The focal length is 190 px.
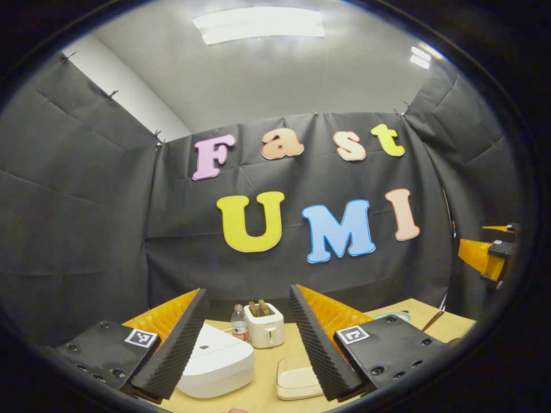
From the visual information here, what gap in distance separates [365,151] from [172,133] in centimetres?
282.1

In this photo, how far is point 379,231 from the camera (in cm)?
81.8

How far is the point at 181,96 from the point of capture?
6.874 ft

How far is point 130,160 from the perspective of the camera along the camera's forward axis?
91.4 centimetres

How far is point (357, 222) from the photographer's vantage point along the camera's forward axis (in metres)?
0.866

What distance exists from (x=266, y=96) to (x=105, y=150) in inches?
91.48

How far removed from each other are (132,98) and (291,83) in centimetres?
212.6

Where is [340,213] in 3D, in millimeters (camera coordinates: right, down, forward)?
(330, 37, 894)

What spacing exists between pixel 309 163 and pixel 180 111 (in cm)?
279.6

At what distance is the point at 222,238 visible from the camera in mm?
924

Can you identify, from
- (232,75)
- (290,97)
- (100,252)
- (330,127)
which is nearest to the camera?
(100,252)

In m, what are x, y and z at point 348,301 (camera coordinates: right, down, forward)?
(0.365, 0.498, 0.712)

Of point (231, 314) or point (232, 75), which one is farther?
point (232, 75)

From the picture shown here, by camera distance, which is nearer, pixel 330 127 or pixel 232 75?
pixel 330 127

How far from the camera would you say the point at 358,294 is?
713mm

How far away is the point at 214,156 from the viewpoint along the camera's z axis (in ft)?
3.705

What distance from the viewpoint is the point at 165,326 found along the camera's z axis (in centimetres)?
7.3

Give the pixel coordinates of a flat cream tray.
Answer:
(297,383)

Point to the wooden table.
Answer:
[264,390]
